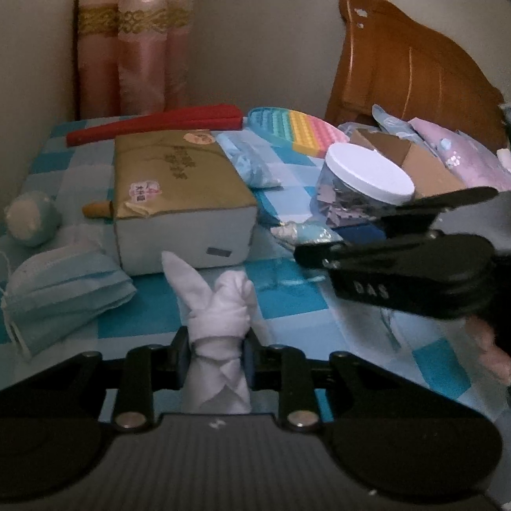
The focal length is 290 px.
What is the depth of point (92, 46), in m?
0.416
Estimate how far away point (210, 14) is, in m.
0.775
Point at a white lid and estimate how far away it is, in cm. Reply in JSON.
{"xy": [361, 167], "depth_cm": 23.8}
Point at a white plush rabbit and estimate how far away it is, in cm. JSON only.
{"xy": [219, 320], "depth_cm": 12.9}
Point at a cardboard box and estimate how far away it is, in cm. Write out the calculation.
Pixel: (181, 199)
Endpoints: (113, 206), (251, 192)
Size in pixels = √((251 - 113)² + (206 - 192)²) = 139 px
Actual size ≈ 9.1 cm
Depth = focal length × actual size / size in pixels = 290 × 9.1 / 139 = 19.0 cm
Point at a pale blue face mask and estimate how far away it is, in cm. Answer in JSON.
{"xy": [66, 286], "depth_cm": 15.7}
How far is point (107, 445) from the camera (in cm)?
4.8
